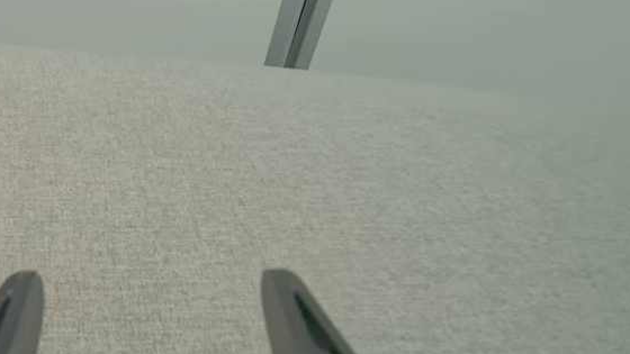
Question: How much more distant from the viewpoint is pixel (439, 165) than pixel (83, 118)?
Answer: About 2.2 inches

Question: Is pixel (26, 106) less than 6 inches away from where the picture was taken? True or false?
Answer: False

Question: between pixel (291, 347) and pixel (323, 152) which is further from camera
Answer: Pixel (323, 152)

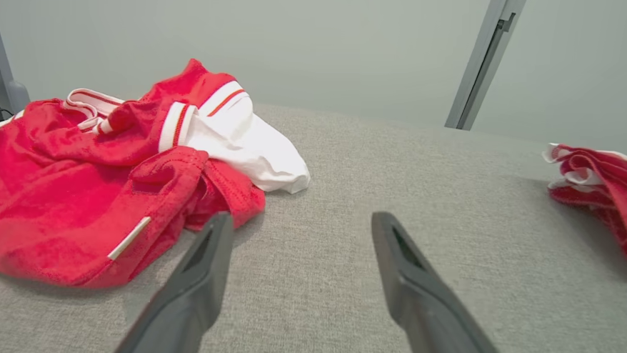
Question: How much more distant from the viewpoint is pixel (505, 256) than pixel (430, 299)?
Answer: About 7.3 inches

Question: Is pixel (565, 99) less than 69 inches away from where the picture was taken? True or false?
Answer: True

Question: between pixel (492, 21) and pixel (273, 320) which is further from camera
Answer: Pixel (492, 21)

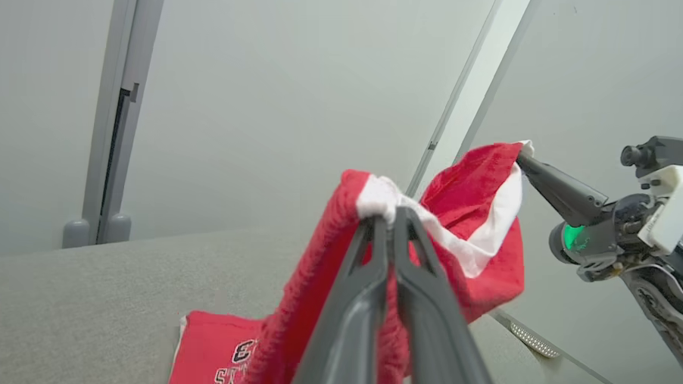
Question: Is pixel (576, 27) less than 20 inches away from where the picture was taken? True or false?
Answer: False

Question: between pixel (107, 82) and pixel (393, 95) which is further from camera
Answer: Pixel (393, 95)

